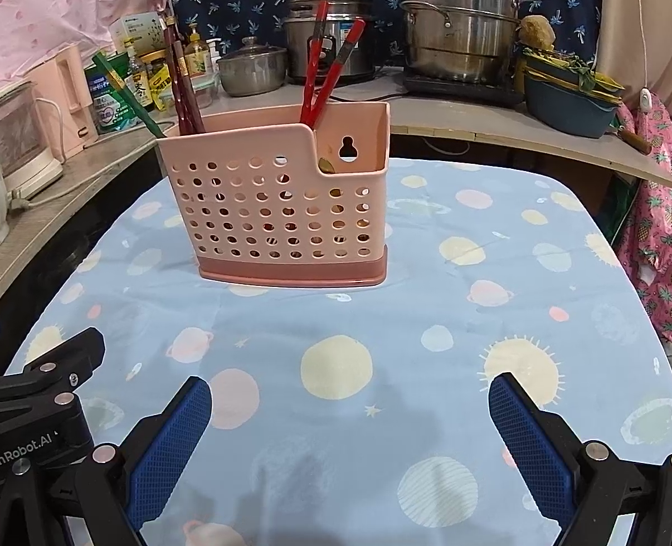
Q1. Tell me the distance from the viewpoint to the rice cooker located at x=332, y=37. (in metres) Answer in a sentence.
A1. From where the picture was taken, the rice cooker located at x=332, y=37 is about 0.695 meters away.

Q2. What depth does the camera see point x=533, y=349 at? (in metres) Answer in a sentence.
A2. Measured from the camera, point x=533, y=349 is 0.234 meters away.

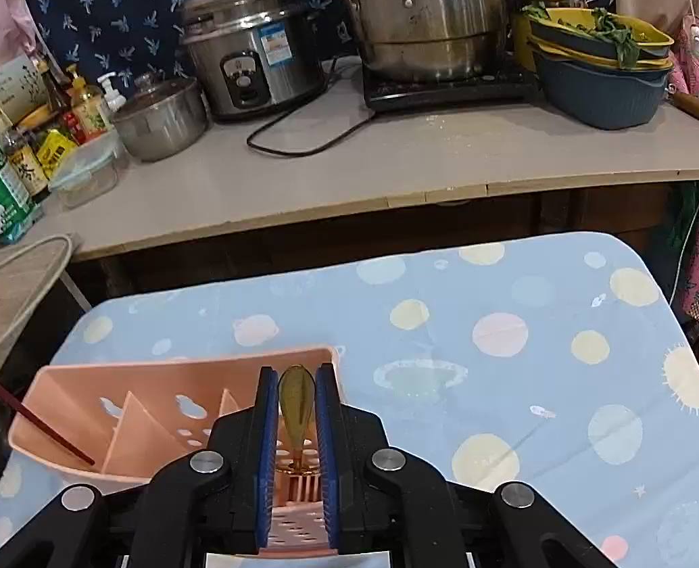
Q3. Tell me the distance from the viewpoint to point x=486, y=164. (in metres) Answer in a sentence.
A3. From where the picture was taken, point x=486, y=164 is about 0.472 meters away.

Q4. What depth does the camera see the dotted tablecloth located at x=533, y=364 at? (in metres) Answer in a sentence.
A4. Measured from the camera, the dotted tablecloth located at x=533, y=364 is 0.307 meters away.

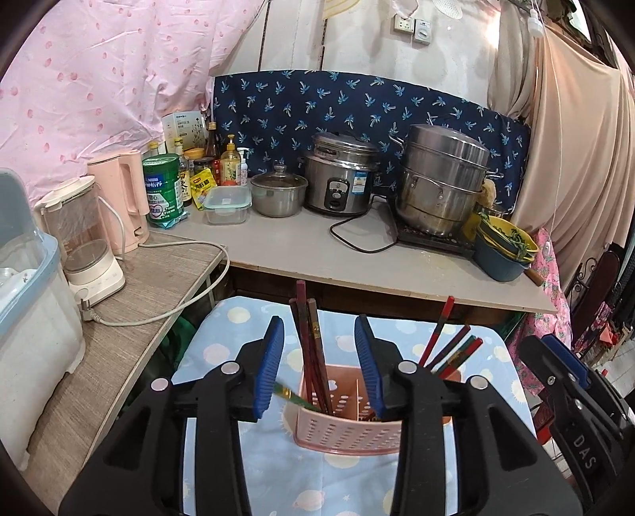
Q5. Tell me the distance from the viewpoint to the counter located at x=301, y=246. (in metres) Answer in a sentence.
A5. From where the picture was taken, the counter located at x=301, y=246 is about 0.640 meters away.

Q6. What depth does the camera see the pink basket located at x=349, y=432 at? (in metres) Answer in a sentence.
A6. Measured from the camera, the pink basket located at x=349, y=432 is 0.207 meters away.

